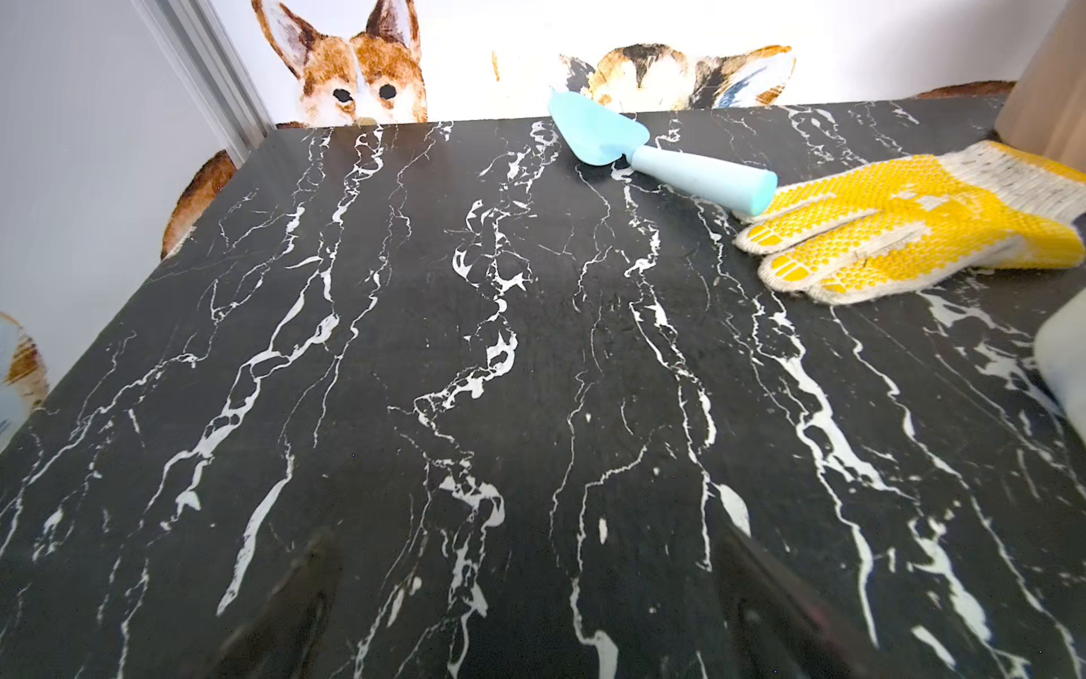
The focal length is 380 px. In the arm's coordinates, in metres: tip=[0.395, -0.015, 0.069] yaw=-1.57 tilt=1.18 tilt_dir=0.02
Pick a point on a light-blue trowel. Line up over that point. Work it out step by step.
Light-blue trowel: pixel (647, 153)
Going straight down, the gripper lands at: (536, 589)
Gap right in the picture ~ 0.087 m
Gap up in the picture ~ 0.257 m
Picture right, in the arm's axes = (cos(yaw), sin(yaw)) = (cos(-1.57), sin(-1.57)) = (0.001, -1.000)
Picture up, in the arm's axes = (-sin(yaw), cos(yaw)) = (1.000, 0.001)
Move = gap right * picture right + gap up * picture up = 0.087 * (0.001, -1.000) + 0.257 * (1.000, 0.001) = (0.257, -0.087) m
New position = tip + move = (0.395, -0.015) + (0.257, -0.087) = (0.652, -0.102) m
Distance to move = sqrt(0.257**2 + (-0.087)**2) = 0.271 m
Lined up before moving (within 0.02 m)? 0.271 >= 0.02, so no
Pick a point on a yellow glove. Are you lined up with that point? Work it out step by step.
Yellow glove: pixel (904, 230)
Going straight down, the gripper lands at: (536, 589)
Gap right in the picture ~ 0.211 m
Gap up in the picture ~ 0.157 m
Picture right, in the arm's axes = (cos(yaw), sin(yaw)) = (cos(-1.57), sin(-1.57)) = (0.001, -1.000)
Picture up, in the arm's axes = (-sin(yaw), cos(yaw)) = (1.000, 0.001)
Move = gap right * picture right + gap up * picture up = 0.211 * (0.001, -1.000) + 0.157 * (1.000, 0.001) = (0.157, -0.211) m
New position = tip + move = (0.395, -0.015) + (0.157, -0.211) = (0.552, -0.226) m
Distance to move = sqrt(0.157**2 + (-0.211)**2) = 0.263 m
Lined up (within 0.02 m)? 0.263 >= 0.02, so no
